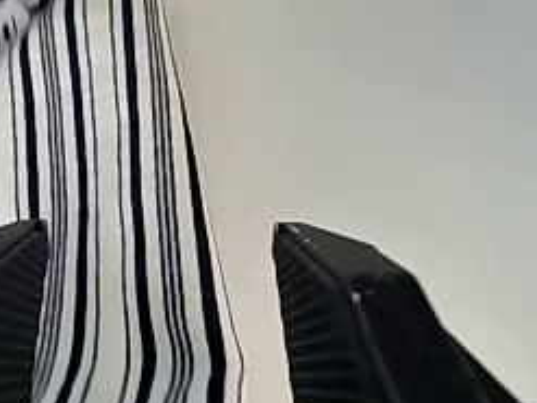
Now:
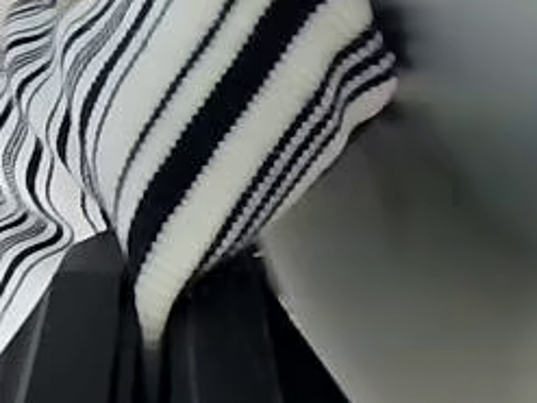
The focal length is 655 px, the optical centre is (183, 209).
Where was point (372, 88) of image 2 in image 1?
moved
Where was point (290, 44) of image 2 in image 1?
moved
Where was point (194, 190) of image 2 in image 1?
moved
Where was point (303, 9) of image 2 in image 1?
moved
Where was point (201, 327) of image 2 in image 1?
moved
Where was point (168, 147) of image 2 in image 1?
moved
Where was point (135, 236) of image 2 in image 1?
moved
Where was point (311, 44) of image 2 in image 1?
moved
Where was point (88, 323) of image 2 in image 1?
on the gripper
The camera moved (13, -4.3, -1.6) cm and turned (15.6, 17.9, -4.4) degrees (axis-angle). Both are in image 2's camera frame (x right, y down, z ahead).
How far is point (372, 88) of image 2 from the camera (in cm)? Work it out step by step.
Match in image 1: it moved, so can't triangulate
Depth ≈ 7.9 cm
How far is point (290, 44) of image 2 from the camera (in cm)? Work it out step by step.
Match in image 1: it moved, so can't triangulate
Depth ≈ 7.2 cm
